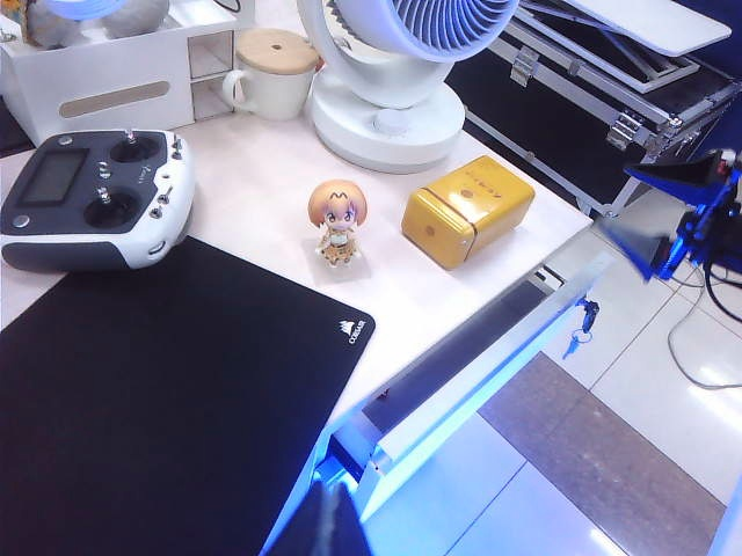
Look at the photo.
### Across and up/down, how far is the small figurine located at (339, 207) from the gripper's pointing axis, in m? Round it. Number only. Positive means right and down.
[-0.03, 0.10]

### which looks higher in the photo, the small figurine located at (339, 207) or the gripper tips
the small figurine located at (339, 207)

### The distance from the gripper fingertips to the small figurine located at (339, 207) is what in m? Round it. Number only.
0.40

